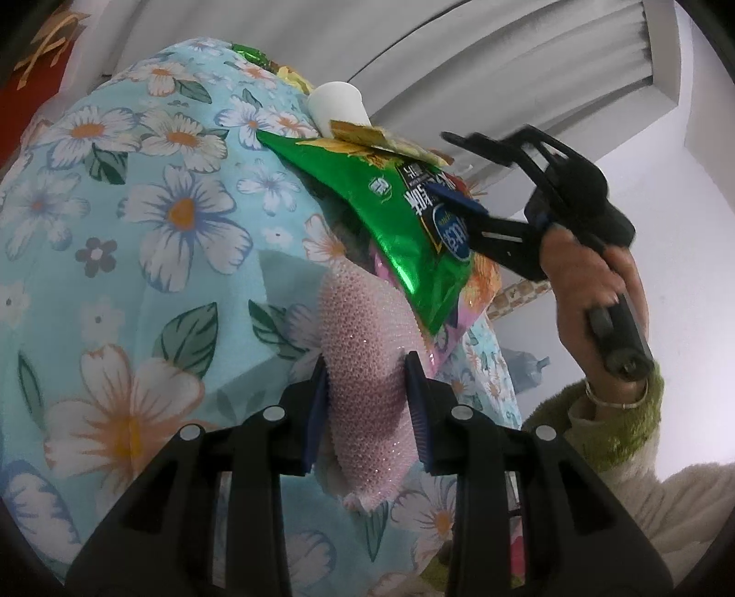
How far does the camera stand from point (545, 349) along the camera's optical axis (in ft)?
5.369

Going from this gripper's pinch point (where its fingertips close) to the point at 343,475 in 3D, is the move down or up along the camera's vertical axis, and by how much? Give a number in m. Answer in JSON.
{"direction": "down", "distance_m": 0.046}

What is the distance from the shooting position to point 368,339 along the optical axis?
0.113 meters

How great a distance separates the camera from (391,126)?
1119 millimetres

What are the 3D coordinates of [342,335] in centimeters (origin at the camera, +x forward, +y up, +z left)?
(11.4, -1.7, 1.1)

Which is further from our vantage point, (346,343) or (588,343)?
(588,343)

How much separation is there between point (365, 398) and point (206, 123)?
19.9cm

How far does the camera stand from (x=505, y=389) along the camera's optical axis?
355mm

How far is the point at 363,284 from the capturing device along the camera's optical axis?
0.126m

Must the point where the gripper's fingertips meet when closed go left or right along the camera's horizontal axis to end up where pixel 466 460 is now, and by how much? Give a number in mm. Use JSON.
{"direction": "right", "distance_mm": 24}

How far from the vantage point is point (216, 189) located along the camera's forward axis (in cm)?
13.2

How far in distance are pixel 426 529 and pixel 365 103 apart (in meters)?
1.270

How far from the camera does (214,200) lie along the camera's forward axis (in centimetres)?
12.7

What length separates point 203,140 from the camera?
0.454ft

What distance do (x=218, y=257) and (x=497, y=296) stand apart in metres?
1.967

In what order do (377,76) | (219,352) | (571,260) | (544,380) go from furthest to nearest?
(544,380), (377,76), (571,260), (219,352)

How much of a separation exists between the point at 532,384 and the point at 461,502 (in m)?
1.897

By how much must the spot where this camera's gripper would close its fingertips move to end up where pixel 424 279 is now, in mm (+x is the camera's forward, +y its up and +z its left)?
(84, 46, -42)

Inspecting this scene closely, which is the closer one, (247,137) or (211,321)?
(211,321)

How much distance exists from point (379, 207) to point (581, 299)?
0.163 metres

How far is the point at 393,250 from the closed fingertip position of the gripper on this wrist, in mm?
102

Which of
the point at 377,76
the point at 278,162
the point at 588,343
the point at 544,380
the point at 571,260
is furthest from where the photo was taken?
the point at 544,380

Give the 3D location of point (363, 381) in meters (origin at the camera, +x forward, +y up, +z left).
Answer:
(0.106, -0.034, 0.002)

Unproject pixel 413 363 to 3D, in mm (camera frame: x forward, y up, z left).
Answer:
(111, -28, -18)

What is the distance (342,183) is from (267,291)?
11.4 cm

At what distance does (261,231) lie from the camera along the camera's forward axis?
0.479 ft

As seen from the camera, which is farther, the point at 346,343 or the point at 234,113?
the point at 234,113
